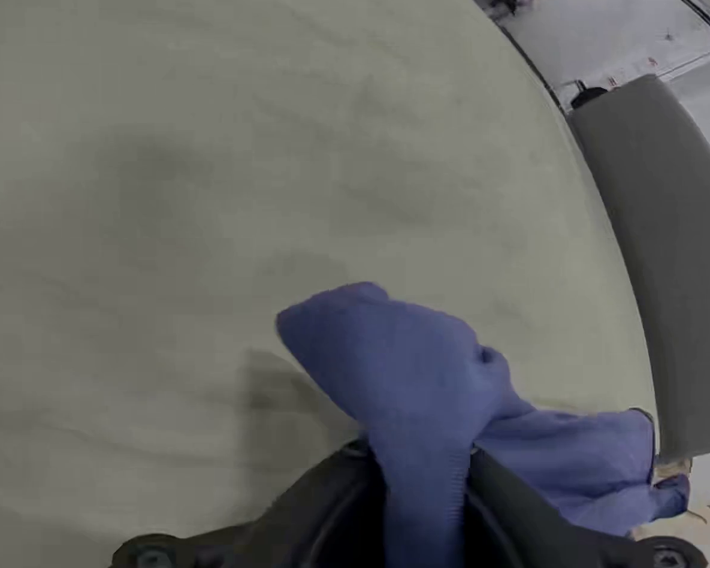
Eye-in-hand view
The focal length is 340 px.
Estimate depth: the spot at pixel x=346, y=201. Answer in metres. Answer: Estimated at 0.173 m.
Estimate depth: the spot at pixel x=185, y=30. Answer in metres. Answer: Estimated at 0.134 m.
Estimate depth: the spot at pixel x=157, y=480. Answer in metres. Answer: Estimated at 0.086 m.
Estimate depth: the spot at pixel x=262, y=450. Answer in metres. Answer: Estimated at 0.112 m.
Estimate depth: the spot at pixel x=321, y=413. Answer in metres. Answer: Estimated at 0.131 m.
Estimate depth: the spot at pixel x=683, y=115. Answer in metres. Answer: Estimated at 0.764 m.
